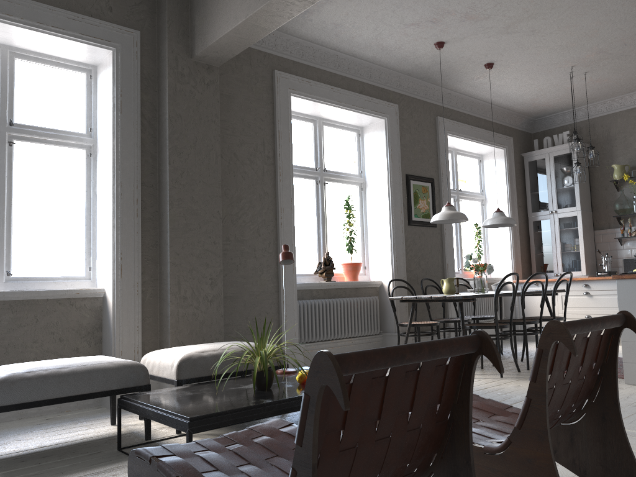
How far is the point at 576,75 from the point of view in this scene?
669 centimetres

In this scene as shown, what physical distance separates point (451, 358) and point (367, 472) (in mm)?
323

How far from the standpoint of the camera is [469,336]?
51.0 inches

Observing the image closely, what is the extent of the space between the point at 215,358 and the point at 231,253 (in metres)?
1.53

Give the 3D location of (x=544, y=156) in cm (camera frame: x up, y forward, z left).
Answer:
(119, 804, -296)

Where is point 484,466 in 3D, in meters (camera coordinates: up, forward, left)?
(-0.71, 1.72, -0.45)

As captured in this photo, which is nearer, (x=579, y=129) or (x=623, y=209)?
(x=623, y=209)

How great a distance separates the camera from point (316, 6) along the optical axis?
483 centimetres

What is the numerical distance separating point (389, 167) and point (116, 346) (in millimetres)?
3538

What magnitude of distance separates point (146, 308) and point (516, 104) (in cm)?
574

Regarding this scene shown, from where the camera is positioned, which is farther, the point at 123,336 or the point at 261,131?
the point at 261,131

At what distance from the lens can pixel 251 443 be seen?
1736mm

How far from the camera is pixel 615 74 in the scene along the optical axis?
22.0 ft

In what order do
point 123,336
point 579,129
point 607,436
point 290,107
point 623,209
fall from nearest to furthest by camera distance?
1. point 607,436
2. point 123,336
3. point 290,107
4. point 623,209
5. point 579,129

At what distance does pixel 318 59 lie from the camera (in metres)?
5.76

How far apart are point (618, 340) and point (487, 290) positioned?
3.61 metres

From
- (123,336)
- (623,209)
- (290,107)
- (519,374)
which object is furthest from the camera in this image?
(623,209)

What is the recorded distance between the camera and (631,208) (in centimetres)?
736

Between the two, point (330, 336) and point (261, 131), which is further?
point (330, 336)

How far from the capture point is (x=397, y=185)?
20.9 ft

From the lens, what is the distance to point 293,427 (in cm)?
183

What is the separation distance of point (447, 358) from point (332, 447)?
36cm

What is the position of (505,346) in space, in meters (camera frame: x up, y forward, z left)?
(-1.40, 7.17, -2.14)
